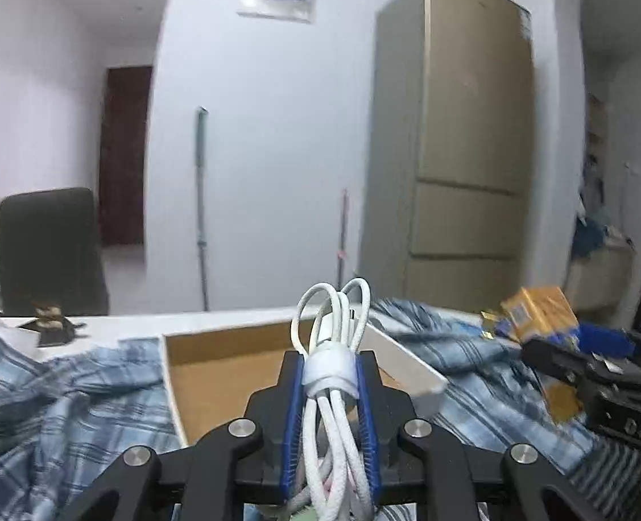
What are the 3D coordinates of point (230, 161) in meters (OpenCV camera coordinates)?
(-0.375, -0.409, 1.376)

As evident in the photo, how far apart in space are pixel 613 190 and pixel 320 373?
2876mm

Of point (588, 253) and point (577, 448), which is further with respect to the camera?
point (588, 253)

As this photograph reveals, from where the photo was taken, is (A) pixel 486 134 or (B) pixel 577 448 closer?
(B) pixel 577 448

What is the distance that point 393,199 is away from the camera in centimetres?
126.0

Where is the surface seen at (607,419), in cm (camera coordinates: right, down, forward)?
(12.7, 7.0, 10.3)

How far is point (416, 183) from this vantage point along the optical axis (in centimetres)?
108.6

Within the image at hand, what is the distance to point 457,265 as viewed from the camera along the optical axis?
118.1 centimetres

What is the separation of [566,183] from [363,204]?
1004 millimetres

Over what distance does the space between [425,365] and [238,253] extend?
124.1cm

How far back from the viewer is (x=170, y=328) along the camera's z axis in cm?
46.4

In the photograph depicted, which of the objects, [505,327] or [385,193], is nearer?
[505,327]

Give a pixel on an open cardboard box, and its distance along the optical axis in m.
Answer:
(215, 382), 0.342 m

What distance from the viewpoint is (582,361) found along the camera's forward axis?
0.451 feet

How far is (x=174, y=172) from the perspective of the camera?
4.343 ft

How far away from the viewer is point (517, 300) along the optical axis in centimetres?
18.9

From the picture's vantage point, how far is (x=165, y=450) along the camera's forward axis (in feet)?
0.775

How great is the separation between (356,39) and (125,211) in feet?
10.932
